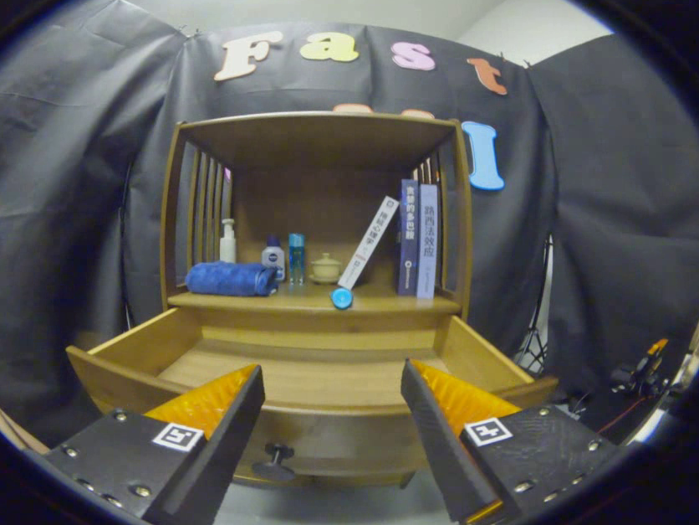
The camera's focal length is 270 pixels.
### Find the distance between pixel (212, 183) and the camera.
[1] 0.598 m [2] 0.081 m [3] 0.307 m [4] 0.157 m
1

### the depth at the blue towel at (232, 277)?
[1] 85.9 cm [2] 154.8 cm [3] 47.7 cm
3

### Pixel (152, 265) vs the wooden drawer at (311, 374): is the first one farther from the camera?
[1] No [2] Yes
2

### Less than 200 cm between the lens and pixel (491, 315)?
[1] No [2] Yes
2

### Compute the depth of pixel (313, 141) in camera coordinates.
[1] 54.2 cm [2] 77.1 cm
1

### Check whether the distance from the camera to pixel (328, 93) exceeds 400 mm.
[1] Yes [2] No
1

